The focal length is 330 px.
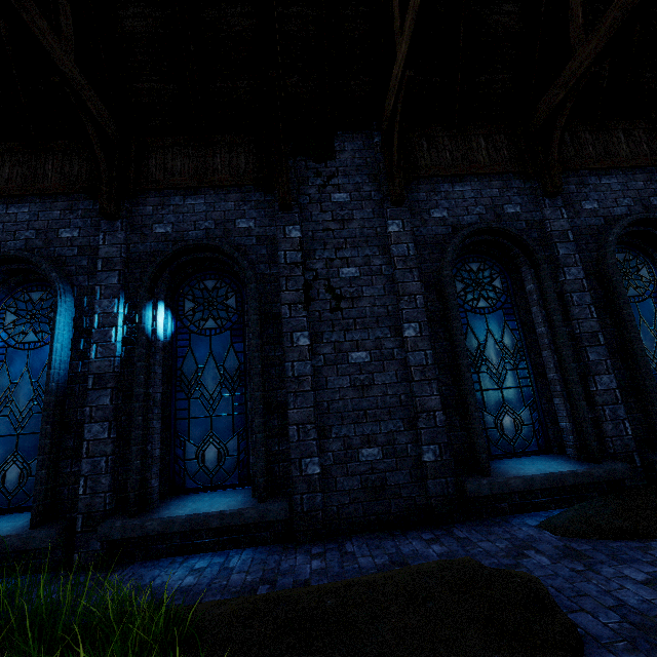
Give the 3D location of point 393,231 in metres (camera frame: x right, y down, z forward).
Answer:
(1.17, -1.75, 5.91)

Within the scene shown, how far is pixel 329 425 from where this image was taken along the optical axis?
510cm

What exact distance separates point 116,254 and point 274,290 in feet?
8.94

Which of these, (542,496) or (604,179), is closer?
(542,496)

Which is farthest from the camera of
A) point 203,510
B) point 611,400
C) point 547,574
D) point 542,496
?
point 611,400

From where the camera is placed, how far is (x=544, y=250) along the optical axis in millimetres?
6043

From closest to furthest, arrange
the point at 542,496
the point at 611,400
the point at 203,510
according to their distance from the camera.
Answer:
the point at 203,510, the point at 542,496, the point at 611,400

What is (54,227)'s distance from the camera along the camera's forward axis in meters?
5.67

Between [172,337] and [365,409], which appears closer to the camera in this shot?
[365,409]

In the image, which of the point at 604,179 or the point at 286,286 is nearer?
the point at 286,286

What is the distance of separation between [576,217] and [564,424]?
3902mm

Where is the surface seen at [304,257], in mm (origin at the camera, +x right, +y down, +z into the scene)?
(-424, -1254, 5773)

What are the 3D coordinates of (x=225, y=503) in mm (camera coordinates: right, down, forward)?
(-1457, 2473, 4641)

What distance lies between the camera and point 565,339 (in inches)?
211

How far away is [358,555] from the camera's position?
406cm

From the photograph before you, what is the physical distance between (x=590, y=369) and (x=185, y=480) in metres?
6.85

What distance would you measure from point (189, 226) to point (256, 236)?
1188 millimetres

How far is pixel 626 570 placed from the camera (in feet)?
10.5

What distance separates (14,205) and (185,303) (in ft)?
11.1

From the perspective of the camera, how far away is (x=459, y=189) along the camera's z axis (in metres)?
6.28

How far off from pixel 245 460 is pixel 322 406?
1541mm

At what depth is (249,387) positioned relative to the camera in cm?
512

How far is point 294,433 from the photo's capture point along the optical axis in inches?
196
